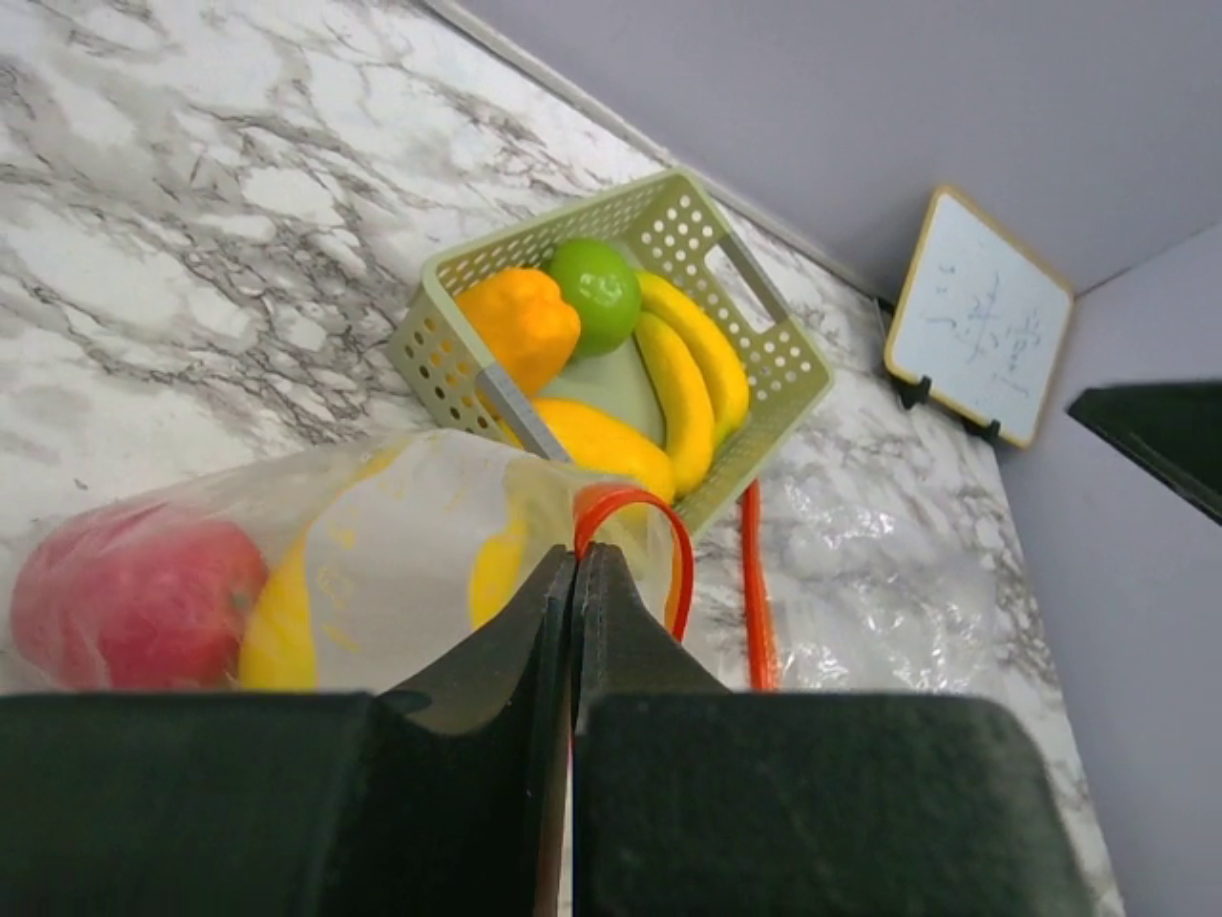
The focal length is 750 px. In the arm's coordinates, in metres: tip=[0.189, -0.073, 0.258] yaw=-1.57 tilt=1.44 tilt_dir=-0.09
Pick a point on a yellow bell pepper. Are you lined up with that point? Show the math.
Yellow bell pepper: at (527, 325)
Spot straight below the gripper: (265, 749)
Gap right in the picture ≈ 0.065 m
Gap up in the picture ≈ 0.210 m
Picture right, in the arm's axes = (cos(yaw), sin(yaw)) = (cos(-1.57), sin(-1.57)) = (0.001, -1.000)
Picture up, in the arm's axes = (-sin(yaw), cos(yaw)) = (1.000, 0.001)
Move = gap right × picture right + gap up × picture up = 0.065 × (0.001, -1.000) + 0.210 × (1.000, 0.001) = (0.210, -0.065) m
New position = tip + move = (0.189, -0.073) + (0.210, -0.065) = (0.399, -0.138) m
Distance to move = √(0.210² + (-0.065)²) = 0.220 m
Lined up (within 0.02 m)? 0.220 ≥ 0.02, so no
